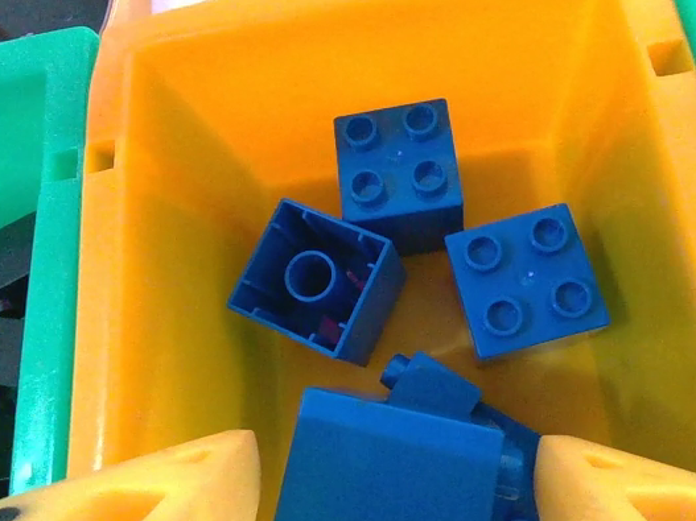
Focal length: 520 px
- Would tapping the orange bin seen at [551, 45] from the left move it closer to the middle of the image?
(1) no
(2) yes
- (1) no
- Reading the photo left to right like a line of English text, do you come to the orange bin seen at [551, 45] after or before the photo's centre?
(1) after
(2) before
- (1) after
- Taking image rows numbered from the top, is the row of the blue brick seen at [396, 156] minus the row of the blue lego seen at [322, 278] negative or positive?
(1) negative
(2) positive
- (1) negative
